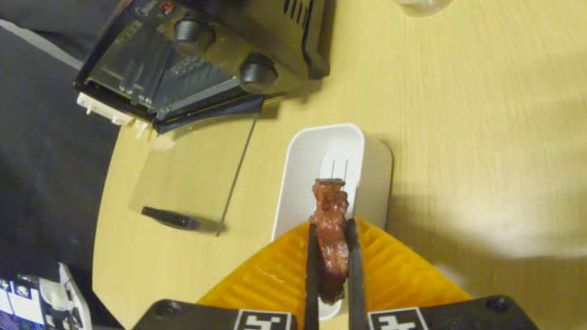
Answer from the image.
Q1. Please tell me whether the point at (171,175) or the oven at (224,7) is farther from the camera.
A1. The point at (171,175) is farther.

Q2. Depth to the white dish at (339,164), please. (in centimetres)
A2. The white dish at (339,164) sits about 23.9 centimetres away.

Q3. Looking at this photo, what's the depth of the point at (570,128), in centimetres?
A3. Maybe 14.1 centimetres.

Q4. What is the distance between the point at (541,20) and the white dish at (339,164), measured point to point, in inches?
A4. 8.0 inches or so.

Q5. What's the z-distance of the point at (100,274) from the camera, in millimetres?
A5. Roughly 742 millimetres from the viewpoint.

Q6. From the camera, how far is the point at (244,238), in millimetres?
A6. It's roughly 319 millimetres from the lens.

